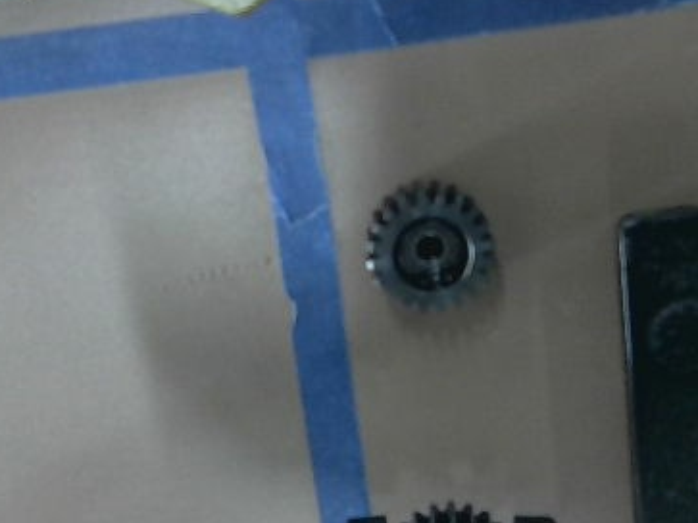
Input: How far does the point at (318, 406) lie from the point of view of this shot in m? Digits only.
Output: 0.165
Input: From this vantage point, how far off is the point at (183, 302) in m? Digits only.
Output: 0.160
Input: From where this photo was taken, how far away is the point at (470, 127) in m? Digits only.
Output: 0.151
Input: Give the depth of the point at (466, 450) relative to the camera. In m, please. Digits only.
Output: 0.167
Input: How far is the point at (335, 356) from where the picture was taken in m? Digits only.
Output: 0.163
